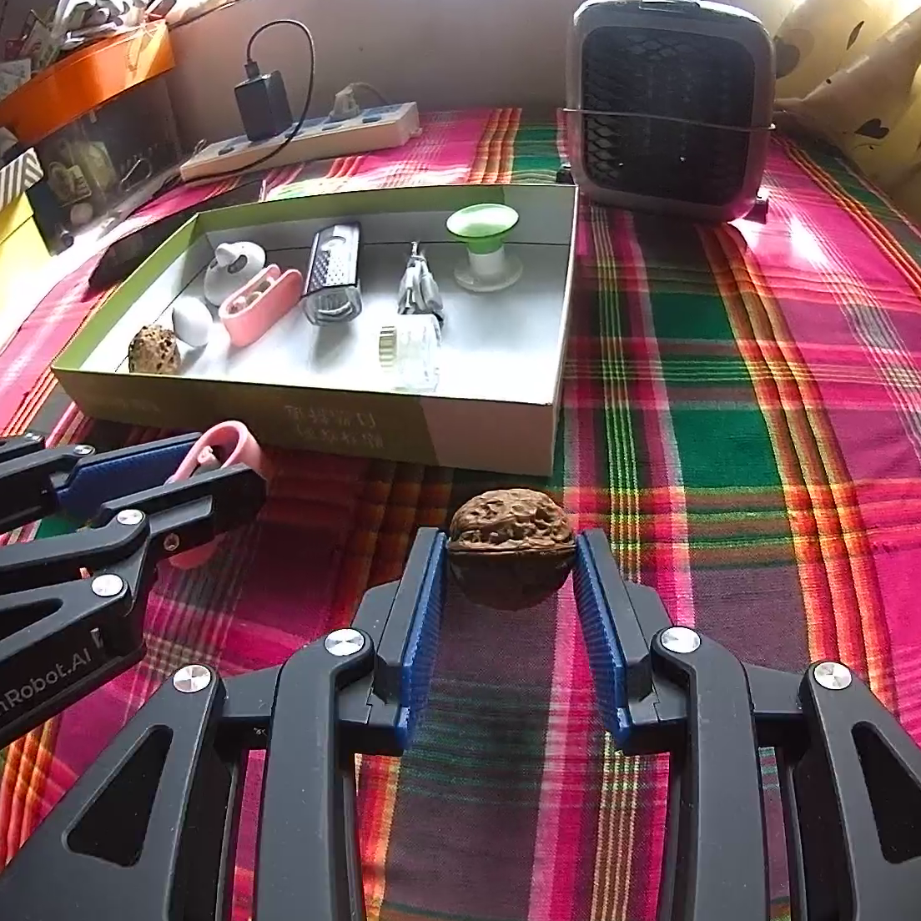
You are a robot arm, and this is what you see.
For this photo, is the walnut seen at (510, 541) or the plaid cloth closer to the camera? Answer: the walnut
How much is the width of the walnut seen at (510, 541), in meters? A rough figure will do. Answer: 0.03 meters
